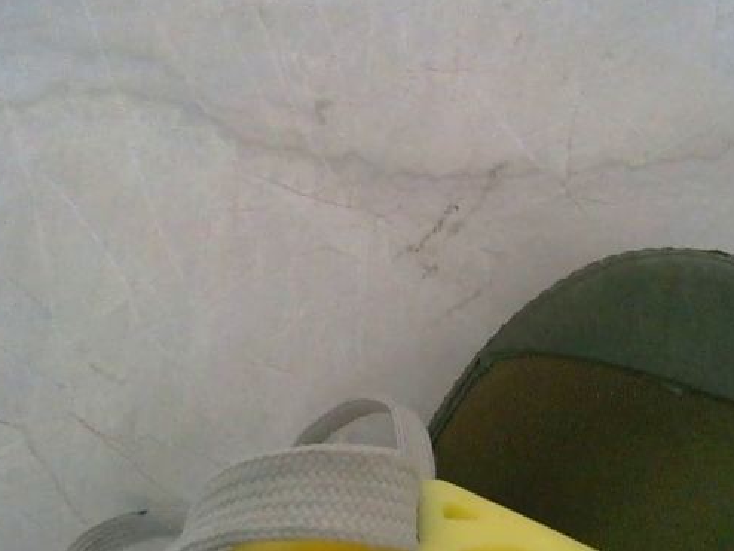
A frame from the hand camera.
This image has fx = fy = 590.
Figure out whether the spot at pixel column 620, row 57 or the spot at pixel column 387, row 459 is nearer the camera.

spot at pixel column 387, row 459

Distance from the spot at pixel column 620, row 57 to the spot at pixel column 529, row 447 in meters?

0.14

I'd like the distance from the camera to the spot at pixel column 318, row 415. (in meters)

0.18

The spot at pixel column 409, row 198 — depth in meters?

0.19

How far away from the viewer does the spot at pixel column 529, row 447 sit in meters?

0.14

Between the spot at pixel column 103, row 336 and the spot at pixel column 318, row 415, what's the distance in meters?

0.08

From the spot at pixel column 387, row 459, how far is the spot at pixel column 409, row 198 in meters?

0.13

